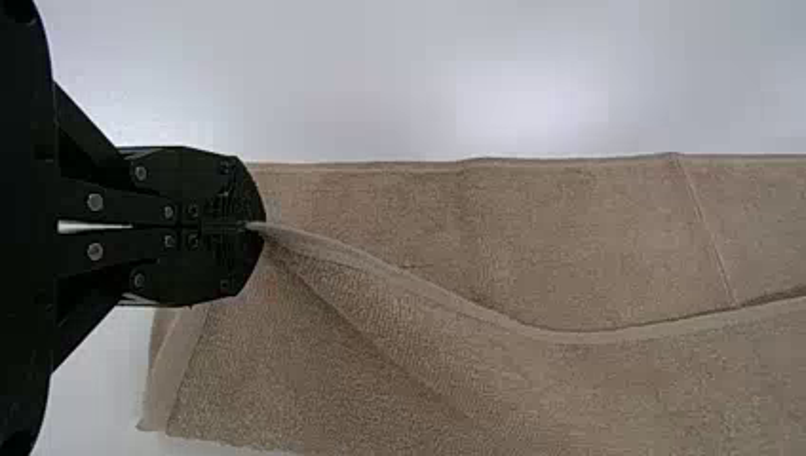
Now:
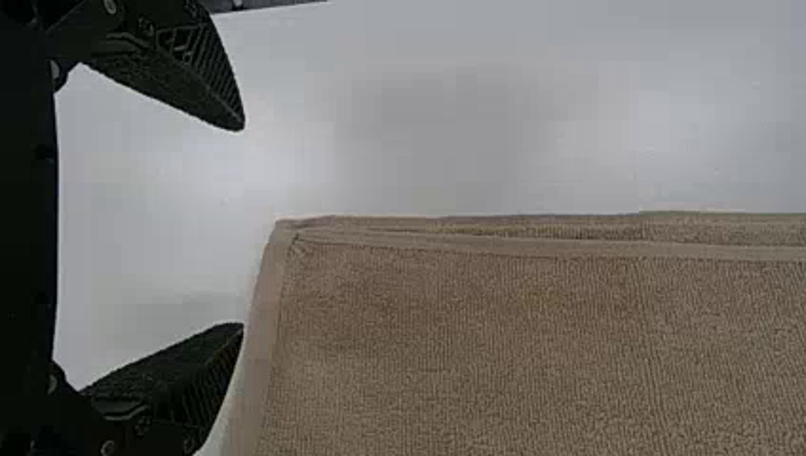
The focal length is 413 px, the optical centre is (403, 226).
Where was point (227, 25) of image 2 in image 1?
out of view
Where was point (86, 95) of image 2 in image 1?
out of view
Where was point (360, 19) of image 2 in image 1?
out of view
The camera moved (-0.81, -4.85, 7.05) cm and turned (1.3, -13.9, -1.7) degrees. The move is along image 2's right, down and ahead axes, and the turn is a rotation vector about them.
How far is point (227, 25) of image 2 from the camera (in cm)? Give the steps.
In image 1: out of view, so can't triangulate
Estimated depth ≈ 32.6 cm
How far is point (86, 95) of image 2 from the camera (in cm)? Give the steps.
In image 1: out of view, so can't triangulate
Estimated depth ≈ 30.9 cm
